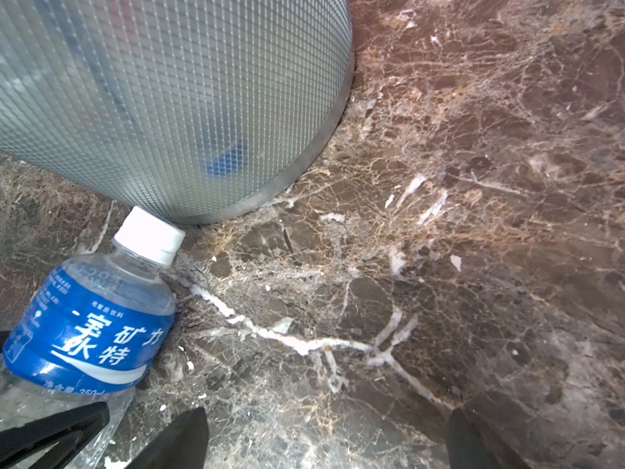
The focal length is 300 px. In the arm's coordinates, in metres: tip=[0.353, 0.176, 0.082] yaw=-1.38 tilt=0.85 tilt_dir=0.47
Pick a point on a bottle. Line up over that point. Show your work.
Bottle: pixel (82, 345)
Spot straight below the gripper: (361, 403)
Offset right in the image ≈ -0.126 m
Offset up in the image ≈ 0.027 m
Image right, in the arm's axes = (cos(yaw), sin(yaw)) = (cos(-1.38), sin(-1.38)) = (0.190, -0.982)
Image up, in the arm's axes = (-sin(yaw), cos(yaw)) = (0.982, 0.190)
Move = offset right × image right + offset up × image up = -0.126 × (0.190, -0.982) + 0.027 × (0.982, 0.190) = (0.003, 0.129) m
New position = tip + move = (0.353, 0.176) + (0.003, 0.129) = (0.356, 0.305) m
Length of the move = √(0.003² + 0.129²) = 0.129 m
Already lined up (within 0.02 m)? 0.129 ≥ 0.02, so no
